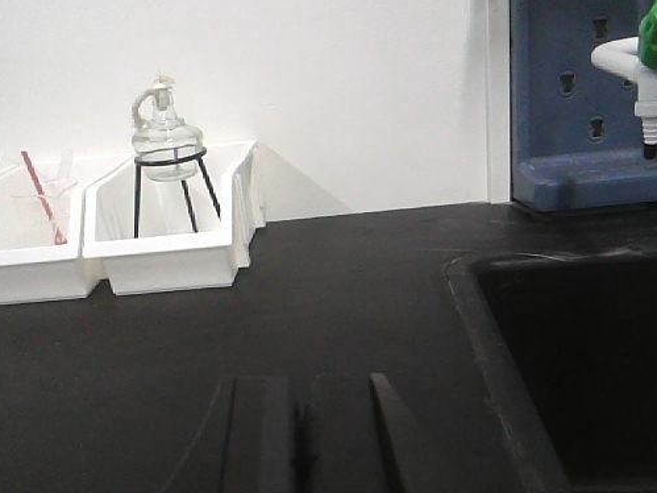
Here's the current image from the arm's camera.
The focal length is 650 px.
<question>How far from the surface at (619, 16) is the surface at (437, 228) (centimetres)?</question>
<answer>roughly 31.9 cm</answer>
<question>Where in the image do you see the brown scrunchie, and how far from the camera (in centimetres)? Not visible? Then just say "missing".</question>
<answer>missing</answer>
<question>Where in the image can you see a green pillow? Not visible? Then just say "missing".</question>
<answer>missing</answer>
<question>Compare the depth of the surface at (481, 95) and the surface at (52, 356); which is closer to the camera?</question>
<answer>the surface at (52, 356)</answer>
